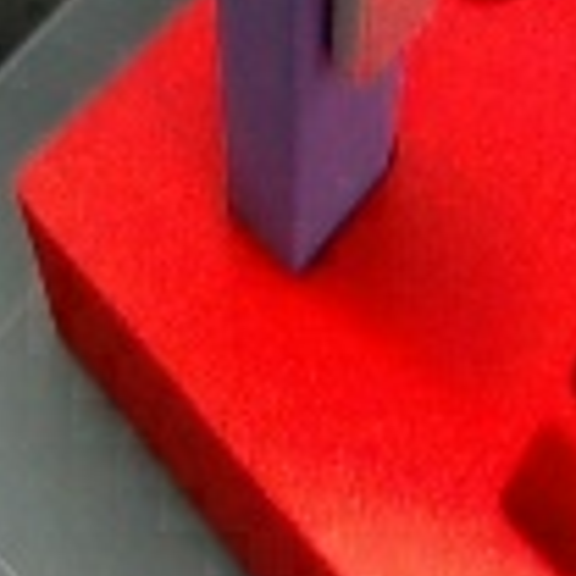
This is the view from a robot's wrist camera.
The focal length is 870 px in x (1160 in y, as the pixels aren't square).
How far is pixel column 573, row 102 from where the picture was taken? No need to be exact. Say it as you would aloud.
one hundred ninety-nine millimetres
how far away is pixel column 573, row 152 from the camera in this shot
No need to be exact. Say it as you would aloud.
one hundred ninety-four millimetres
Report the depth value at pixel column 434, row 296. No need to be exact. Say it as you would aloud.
one hundred seventy-nine millimetres
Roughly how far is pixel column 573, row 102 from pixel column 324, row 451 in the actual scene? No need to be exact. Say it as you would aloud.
eighty-eight millimetres
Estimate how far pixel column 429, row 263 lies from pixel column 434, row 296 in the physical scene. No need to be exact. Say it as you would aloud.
six millimetres
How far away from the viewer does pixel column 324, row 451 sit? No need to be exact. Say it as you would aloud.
one hundred sixty-six millimetres
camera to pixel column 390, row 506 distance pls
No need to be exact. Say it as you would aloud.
one hundred sixty-two millimetres
